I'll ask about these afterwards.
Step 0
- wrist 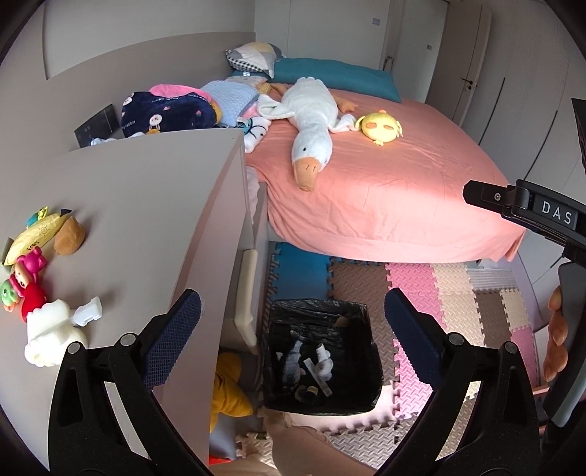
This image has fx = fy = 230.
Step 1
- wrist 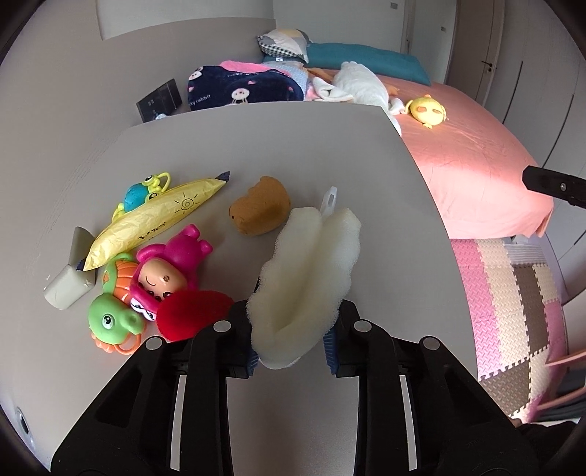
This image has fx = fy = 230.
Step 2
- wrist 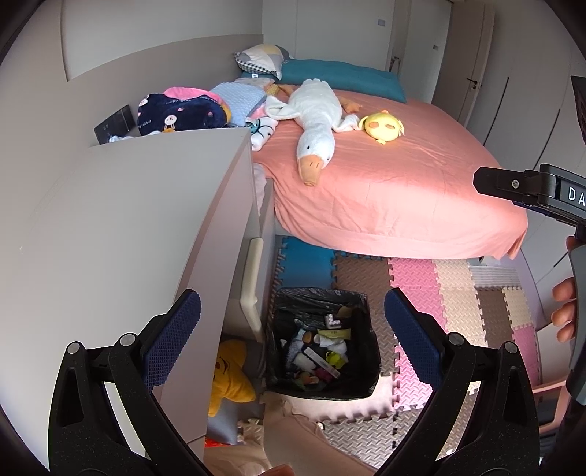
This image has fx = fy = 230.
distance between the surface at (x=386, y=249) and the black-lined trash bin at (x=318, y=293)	46.7 cm
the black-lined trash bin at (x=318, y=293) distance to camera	74.7 cm
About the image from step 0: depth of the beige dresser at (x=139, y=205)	21.1 cm
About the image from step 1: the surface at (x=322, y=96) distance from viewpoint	82.3 cm
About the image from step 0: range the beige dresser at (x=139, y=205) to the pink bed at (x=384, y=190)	74.9 cm
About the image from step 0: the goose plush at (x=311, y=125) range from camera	77.9 cm
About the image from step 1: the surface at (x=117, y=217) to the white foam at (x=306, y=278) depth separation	7.3 cm
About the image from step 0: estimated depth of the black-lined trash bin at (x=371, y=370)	58.6 cm
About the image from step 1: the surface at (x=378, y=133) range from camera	26.0 cm
